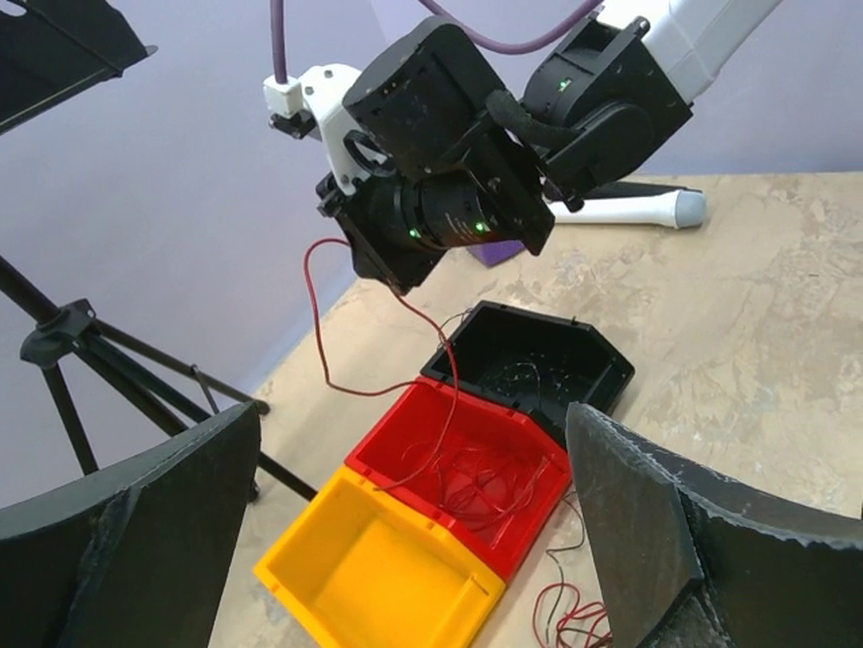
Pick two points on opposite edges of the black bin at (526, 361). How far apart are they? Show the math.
True span ≈ 18.3 cm
Edges: (462, 321), (612, 406)
Span in pixels = sqrt((612 - 462)^2 + (406 - 321)^2) = 172 px
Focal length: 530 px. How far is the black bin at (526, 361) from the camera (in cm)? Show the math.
Distance = focal length * true span / span in pixels = 530 * 18.3 / 172 = 56.4 cm
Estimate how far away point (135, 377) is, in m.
0.451
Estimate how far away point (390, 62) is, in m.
0.254
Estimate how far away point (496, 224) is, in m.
0.295
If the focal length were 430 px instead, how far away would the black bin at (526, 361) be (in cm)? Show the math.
Distance = focal length * true span / span in pixels = 430 * 18.3 / 172 = 45.8 cm
